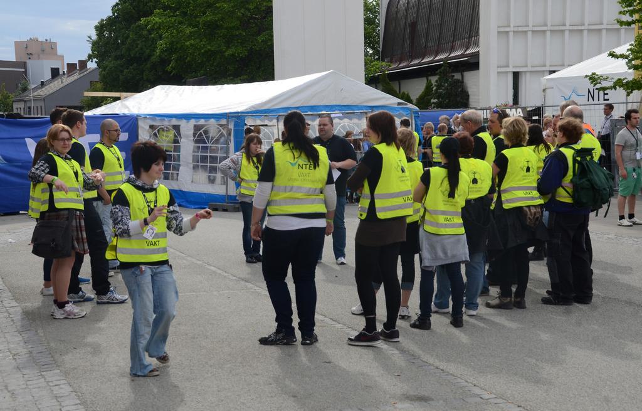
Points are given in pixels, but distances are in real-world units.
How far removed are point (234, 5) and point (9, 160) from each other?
25832 millimetres

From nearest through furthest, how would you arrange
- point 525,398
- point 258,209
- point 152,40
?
point 525,398 < point 258,209 < point 152,40

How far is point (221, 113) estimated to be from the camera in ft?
59.8

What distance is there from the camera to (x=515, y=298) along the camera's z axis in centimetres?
762

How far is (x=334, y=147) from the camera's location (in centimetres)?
968

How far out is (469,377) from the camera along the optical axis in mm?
5461

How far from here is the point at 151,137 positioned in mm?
20234

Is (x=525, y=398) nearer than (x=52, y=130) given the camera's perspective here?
Yes

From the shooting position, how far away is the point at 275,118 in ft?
60.1

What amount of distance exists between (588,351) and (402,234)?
1.71m

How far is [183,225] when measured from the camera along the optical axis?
5.57 metres

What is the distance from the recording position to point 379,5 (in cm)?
6347

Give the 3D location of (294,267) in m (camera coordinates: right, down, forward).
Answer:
(-0.21, 0.49, 6.19)

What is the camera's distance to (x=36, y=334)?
683 centimetres

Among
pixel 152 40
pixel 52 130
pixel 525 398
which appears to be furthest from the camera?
pixel 152 40

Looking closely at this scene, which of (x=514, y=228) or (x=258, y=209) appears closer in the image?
(x=258, y=209)

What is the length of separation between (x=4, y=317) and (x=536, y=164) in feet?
17.6

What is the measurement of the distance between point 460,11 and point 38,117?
3420cm

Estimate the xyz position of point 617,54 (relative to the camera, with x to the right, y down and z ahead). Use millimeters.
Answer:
(6629, -3360, 17359)

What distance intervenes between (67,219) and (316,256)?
262 centimetres

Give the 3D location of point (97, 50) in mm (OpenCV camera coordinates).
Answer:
(-14296, -9905, 49719)

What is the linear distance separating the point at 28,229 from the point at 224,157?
4978 mm

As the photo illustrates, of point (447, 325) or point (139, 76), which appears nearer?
point (447, 325)
